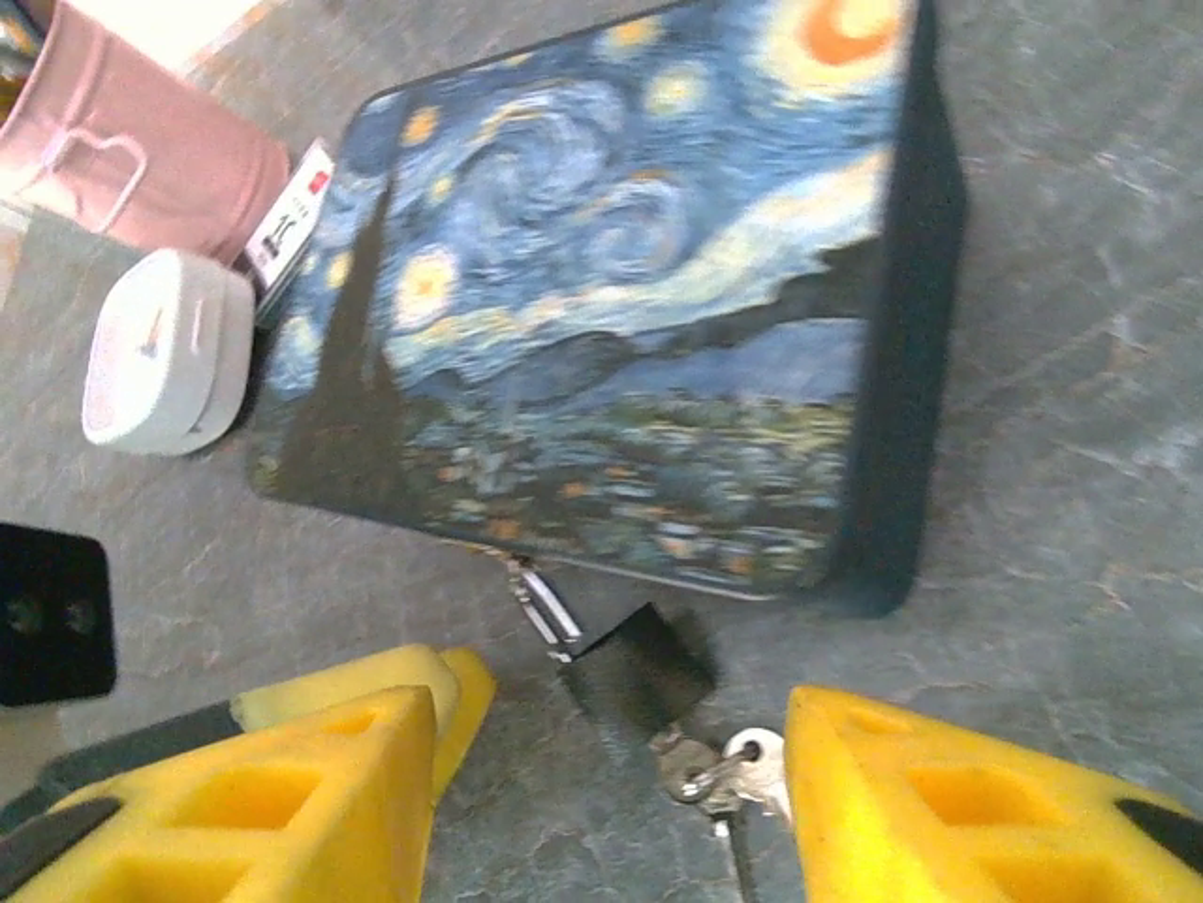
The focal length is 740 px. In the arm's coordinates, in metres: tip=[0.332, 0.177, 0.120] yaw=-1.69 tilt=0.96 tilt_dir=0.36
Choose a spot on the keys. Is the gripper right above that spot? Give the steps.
Keys: at (724, 768)
Where the gripper would land: (851, 721)
Error right in the picture ~ -0.033 m
Error up in the picture ~ -0.011 m
Picture right, in the arm's axes = (cos(yaw), sin(yaw)) = (cos(-1.69), sin(-1.69)) = (-0.119, -0.993)
Picture up, in the arm's axes = (-sin(yaw), cos(yaw)) = (0.993, -0.119)
Move = error right * picture right + error up * picture up = -0.033 * (-0.119, -0.993) + (-0.011) * (0.993, -0.119) = (-0.007, 0.034) m
New position = tip + move = (0.332, 0.177) + (-0.007, 0.034) = (0.325, 0.211) m
Distance to move = sqrt((-0.007)**2 + 0.034**2) = 0.035 m
Lined up (within 0.02 m)? 0.035 >= 0.02, so no
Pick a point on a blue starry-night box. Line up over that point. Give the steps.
Blue starry-night box: at (621, 301)
Where the gripper would land: (851, 721)
Error right in the picture ~ -0.015 m
Error up in the picture ~ 0.080 m
Picture right, in the arm's axes = (cos(yaw), sin(yaw)) = (cos(-1.69), sin(-1.69)) = (-0.119, -0.993)
Picture up, in the arm's axes = (-sin(yaw), cos(yaw)) = (0.993, -0.119)
Move = error right * picture right + error up * picture up = -0.015 * (-0.119, -0.993) + 0.080 * (0.993, -0.119) = (0.081, 0.005) m
New position = tip + move = (0.332, 0.177) + (0.081, 0.005) = (0.413, 0.182) m
Distance to move = sqrt(0.081**2 + 0.005**2) = 0.081 m
Lined up already (within 0.02 m)? 0.081 >= 0.02, so no
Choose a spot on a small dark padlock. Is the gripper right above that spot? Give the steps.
Small dark padlock: at (640, 668)
Where the gripper would land: (851, 721)
Error right in the picture ~ -0.043 m
Error up in the picture ~ 0.012 m
Picture right, in the arm's axes = (cos(yaw), sin(yaw)) = (cos(-1.69), sin(-1.69)) = (-0.119, -0.993)
Picture up, in the arm's axes = (-sin(yaw), cos(yaw)) = (0.993, -0.119)
Move = error right * picture right + error up * picture up = -0.043 * (-0.119, -0.993) + 0.012 * (0.993, -0.119) = (0.017, 0.041) m
New position = tip + move = (0.332, 0.177) + (0.017, 0.041) = (0.349, 0.218) m
Distance to move = sqrt(0.017**2 + 0.041**2) = 0.044 m
Lined up (within 0.02 m)? 0.044 >= 0.02, so no
